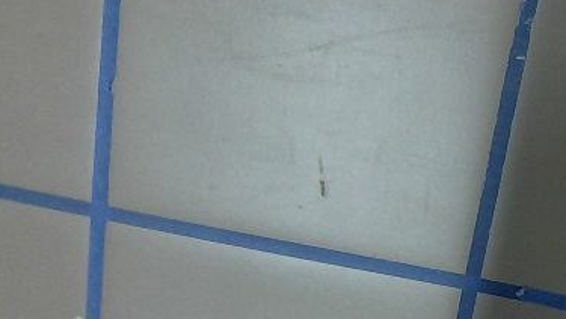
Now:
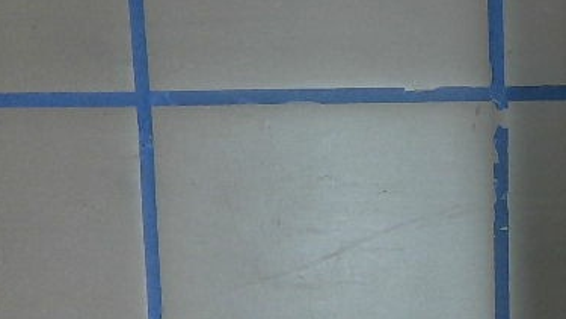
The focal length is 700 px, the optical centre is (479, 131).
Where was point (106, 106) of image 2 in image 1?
out of view
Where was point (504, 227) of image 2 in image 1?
[522, 56]
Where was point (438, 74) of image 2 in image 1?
out of view
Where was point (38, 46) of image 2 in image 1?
out of view
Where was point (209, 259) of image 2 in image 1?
[177, 23]
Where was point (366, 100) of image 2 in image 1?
out of view
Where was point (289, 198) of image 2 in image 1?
out of view
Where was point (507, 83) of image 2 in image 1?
out of view
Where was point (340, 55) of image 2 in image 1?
out of view
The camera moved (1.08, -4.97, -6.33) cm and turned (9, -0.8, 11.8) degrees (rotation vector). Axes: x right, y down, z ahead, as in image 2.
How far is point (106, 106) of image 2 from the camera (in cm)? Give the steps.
Same point in image 1: out of view, so can't triangulate
Depth: about 47.3 cm
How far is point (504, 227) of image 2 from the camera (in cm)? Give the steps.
Same point in image 1: (522, 56)
Lens distortion: small
Corrected for the turn = (522, 56) rotated by (-9, 0.8, -11.8) degrees = (527, 157)
Parallax in y = 157 - 227 = -70 px
Pixels from centre = 157 - 131 = 26 px
Depth = (focal length * move down - pixels from centre * move ahead) / parallax = (700 * (-4.97) - 26 * (-6.33)) / (-70) = (-3479 - (-164.58)) / (-70) = -3314.42 / (-70) = 47.3 cm
